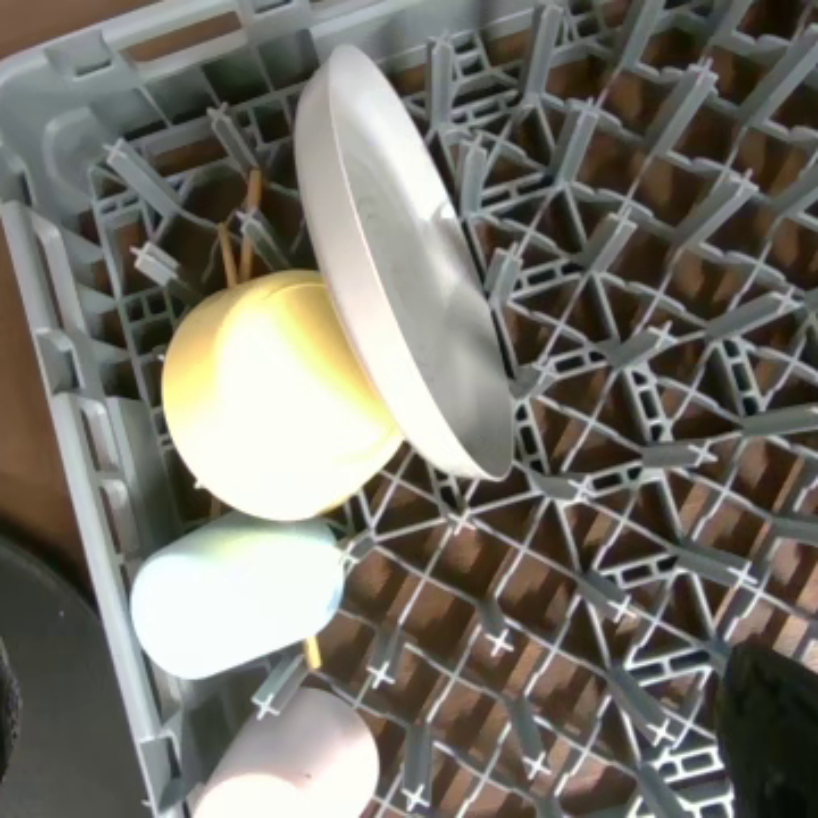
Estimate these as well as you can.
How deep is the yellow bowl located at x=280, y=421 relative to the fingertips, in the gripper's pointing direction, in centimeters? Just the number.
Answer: 21.2
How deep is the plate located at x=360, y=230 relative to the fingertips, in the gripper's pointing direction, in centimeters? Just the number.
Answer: 15.6
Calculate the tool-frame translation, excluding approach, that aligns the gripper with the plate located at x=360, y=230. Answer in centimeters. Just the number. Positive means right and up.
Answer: (-0.1, 2.6)
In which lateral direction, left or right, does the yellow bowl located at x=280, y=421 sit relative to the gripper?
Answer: left
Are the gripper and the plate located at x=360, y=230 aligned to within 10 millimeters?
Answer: nope
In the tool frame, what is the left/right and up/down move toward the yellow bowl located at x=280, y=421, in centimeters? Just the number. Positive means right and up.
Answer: (-3.6, -6.5)
